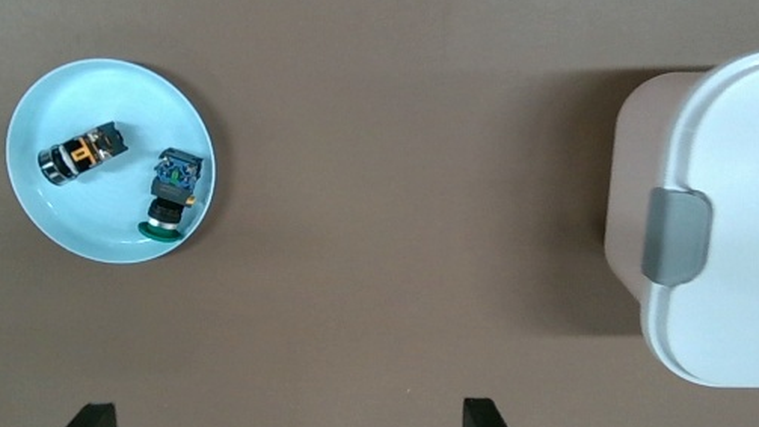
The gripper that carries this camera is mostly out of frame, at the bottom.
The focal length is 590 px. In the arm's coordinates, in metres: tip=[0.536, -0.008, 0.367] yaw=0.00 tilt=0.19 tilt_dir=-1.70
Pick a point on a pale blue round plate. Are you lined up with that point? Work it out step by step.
Pale blue round plate: pixel (89, 215)
Going straight down, the gripper lands at: (328, 145)
Gap right in the image ≈ -0.223 m
Gap up in the image ≈ -0.060 m
Image right, in the arm's axes = (cos(yaw), sin(yaw)) = (cos(0.00), sin(0.00)) = (1.000, 0.000)
Image up, in the arm's axes = (-sin(yaw), cos(yaw)) = (0.000, 1.000)
Move = gap right * image right + gap up * image up = -0.223 * (1.000, 0.000) + (-0.060) * (0.000, 1.000) = (-0.223, -0.060) m
Goal = tip + move = (0.536, -0.008) + (-0.223, -0.060) = (0.313, -0.068) m
Length of the move = sqrt((-0.223)^2 + (-0.060)^2) = 0.231 m
Lined up (within 0.02 m)? 0.231 >= 0.02, so no
